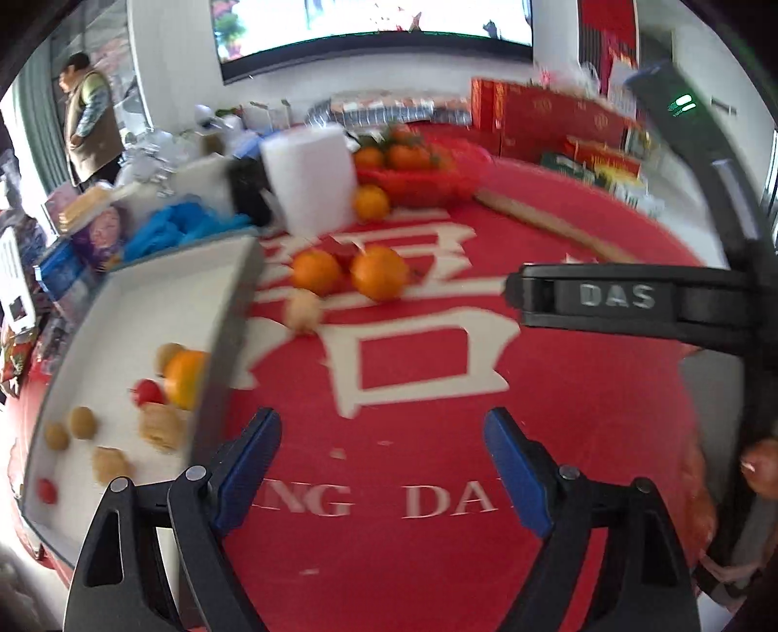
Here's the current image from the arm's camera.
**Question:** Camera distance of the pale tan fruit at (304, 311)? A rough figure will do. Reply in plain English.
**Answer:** The distance between the lens and the pale tan fruit at (304, 311) is 7in.

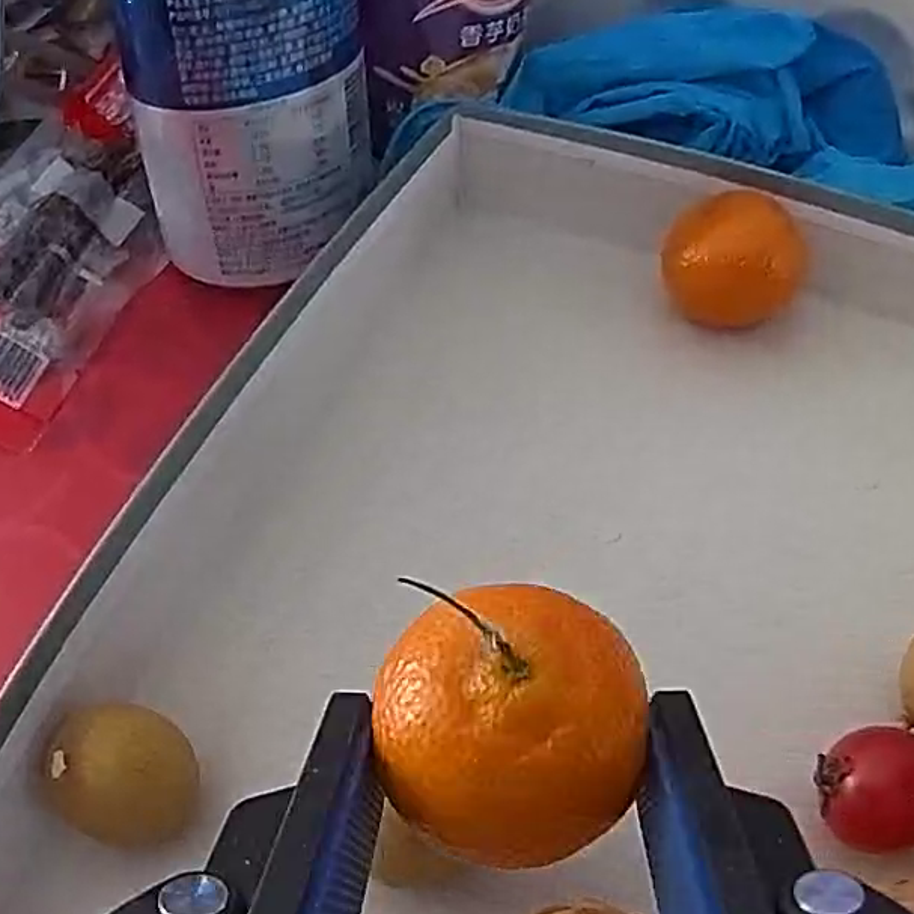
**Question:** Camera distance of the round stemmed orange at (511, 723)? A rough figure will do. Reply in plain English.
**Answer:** The distance between the lens and the round stemmed orange at (511, 723) is 4in.

